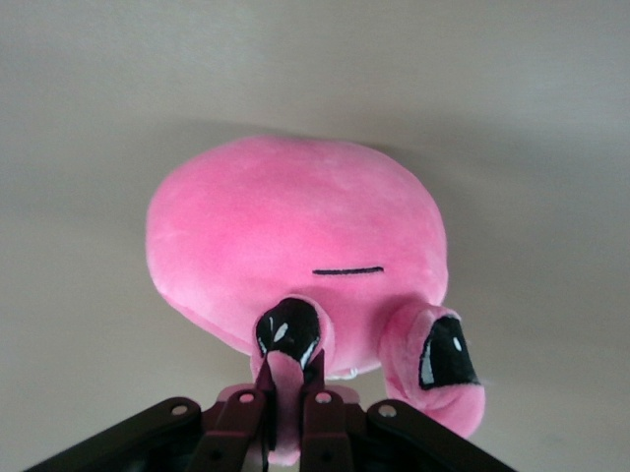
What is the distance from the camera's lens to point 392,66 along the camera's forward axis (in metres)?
0.312

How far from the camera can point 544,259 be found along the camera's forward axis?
0.373 m

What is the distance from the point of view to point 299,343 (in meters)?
0.139

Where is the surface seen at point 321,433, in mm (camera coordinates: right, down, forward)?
(1, 48, 95)

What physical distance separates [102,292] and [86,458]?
1.164 ft

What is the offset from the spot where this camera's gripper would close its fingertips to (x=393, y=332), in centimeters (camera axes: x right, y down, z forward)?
(4.6, -1.8, 1.9)

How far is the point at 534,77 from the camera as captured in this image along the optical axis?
12.29 inches

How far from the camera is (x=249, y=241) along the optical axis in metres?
0.230

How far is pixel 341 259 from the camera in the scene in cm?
21.4

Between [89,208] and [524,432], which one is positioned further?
[524,432]

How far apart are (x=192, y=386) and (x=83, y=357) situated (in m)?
0.128

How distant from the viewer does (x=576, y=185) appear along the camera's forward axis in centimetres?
34.5

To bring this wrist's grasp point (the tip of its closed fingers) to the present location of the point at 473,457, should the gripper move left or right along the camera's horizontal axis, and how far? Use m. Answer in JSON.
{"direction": "right", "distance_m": 0.047}

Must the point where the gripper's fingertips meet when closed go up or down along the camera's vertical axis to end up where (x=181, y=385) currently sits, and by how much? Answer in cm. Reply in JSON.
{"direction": "down", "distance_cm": 10.9}

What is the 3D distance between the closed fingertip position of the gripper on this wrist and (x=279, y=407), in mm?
38

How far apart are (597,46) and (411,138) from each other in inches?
6.23

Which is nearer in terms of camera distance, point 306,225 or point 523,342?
point 306,225

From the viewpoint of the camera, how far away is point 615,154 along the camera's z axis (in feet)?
1.096

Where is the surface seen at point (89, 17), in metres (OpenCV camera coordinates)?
(-0.184, -0.180, 0.304)

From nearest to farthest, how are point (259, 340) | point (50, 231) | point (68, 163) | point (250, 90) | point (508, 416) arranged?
point (259, 340)
point (250, 90)
point (68, 163)
point (50, 231)
point (508, 416)

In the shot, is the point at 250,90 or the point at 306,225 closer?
the point at 306,225

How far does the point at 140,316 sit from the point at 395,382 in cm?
33.2

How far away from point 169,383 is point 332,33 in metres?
0.407

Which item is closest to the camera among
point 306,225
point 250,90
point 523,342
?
point 306,225

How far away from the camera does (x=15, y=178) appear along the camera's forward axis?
1.167 ft

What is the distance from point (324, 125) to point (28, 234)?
1.026 ft

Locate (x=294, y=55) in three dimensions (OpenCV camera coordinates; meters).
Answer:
(-0.019, -0.151, 0.311)
